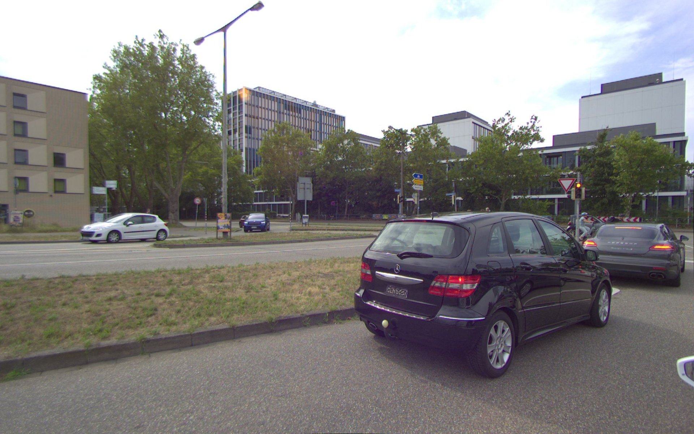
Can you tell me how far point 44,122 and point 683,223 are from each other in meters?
64.8

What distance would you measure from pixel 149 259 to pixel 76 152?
41264 mm

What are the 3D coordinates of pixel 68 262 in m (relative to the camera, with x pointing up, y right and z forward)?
(-1.00, -6.84, 8.66)

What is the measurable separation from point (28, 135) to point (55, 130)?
238 centimetres

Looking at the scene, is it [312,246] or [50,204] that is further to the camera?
[50,204]

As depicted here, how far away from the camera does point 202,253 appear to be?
36.5ft

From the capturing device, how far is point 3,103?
35961 millimetres

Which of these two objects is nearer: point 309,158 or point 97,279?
point 97,279

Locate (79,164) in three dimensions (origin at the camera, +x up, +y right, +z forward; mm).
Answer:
(6110, -30893, 40729)

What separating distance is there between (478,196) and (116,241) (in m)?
42.3

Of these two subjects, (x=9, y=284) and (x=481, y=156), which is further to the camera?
(x=481, y=156)

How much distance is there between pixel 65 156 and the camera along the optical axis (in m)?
39.8

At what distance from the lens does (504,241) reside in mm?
3780

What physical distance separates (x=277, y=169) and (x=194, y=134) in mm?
21915

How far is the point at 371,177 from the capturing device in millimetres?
53533

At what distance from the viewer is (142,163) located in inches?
1940

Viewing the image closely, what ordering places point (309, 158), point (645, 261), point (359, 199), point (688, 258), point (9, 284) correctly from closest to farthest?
point (9, 284)
point (645, 261)
point (688, 258)
point (359, 199)
point (309, 158)

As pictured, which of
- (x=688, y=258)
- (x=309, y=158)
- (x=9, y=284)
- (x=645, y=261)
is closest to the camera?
(x=9, y=284)

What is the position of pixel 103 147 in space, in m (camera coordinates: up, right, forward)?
(10.66, -37.95, 54.84)

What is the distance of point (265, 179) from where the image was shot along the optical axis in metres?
64.5

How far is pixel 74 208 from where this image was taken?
40465 mm

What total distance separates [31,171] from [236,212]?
39.3m

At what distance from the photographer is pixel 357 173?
173 feet
